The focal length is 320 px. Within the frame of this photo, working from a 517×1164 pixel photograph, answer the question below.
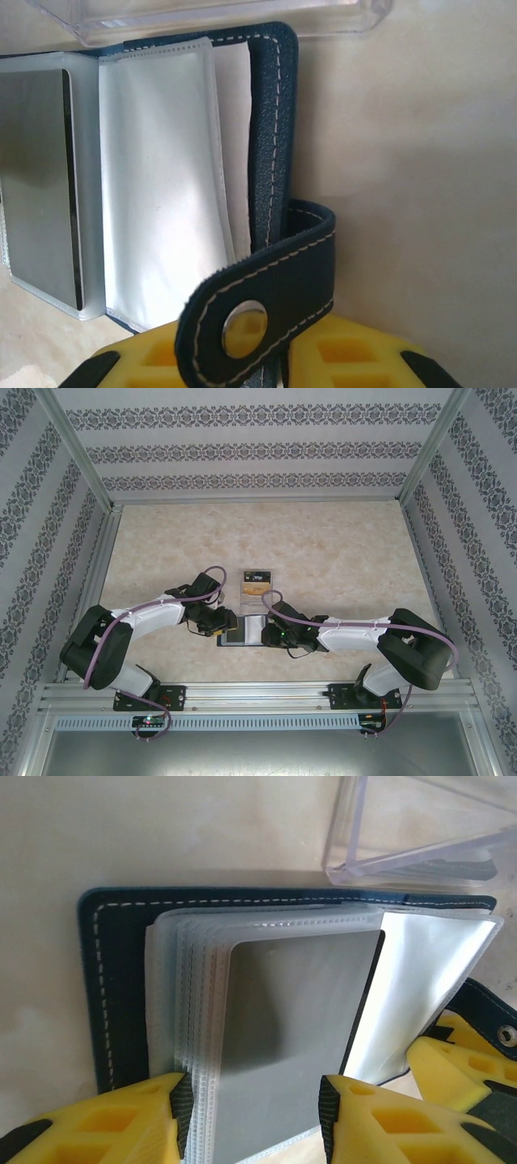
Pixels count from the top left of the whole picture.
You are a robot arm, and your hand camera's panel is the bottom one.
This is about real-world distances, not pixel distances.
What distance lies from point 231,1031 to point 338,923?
41mm

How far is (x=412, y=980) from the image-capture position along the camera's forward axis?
0.412 ft

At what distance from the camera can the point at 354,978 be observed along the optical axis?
101 mm

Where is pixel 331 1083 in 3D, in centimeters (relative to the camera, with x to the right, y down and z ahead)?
(2.0, 2.9, 8.3)

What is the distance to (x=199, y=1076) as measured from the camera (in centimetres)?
8.8

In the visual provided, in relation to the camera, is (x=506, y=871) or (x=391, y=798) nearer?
(x=391, y=798)

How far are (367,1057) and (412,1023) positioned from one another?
0.096 ft

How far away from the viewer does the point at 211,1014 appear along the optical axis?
7.9cm

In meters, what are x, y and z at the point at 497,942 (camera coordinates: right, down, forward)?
(0.142, -0.017, 0.183)

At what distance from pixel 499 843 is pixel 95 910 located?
0.166 metres

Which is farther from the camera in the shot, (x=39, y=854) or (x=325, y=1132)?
(x=325, y=1132)

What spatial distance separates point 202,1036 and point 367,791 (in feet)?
0.278

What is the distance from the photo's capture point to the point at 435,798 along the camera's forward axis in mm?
107

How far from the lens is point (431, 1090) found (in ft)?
0.495

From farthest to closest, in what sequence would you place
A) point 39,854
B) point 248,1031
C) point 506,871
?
point 506,871 > point 248,1031 > point 39,854

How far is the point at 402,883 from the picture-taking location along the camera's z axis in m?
0.118

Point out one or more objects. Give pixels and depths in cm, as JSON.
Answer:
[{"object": "dark grey credit card", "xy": [299, 1019], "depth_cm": 9.5}]

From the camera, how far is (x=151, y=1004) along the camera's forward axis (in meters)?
0.081
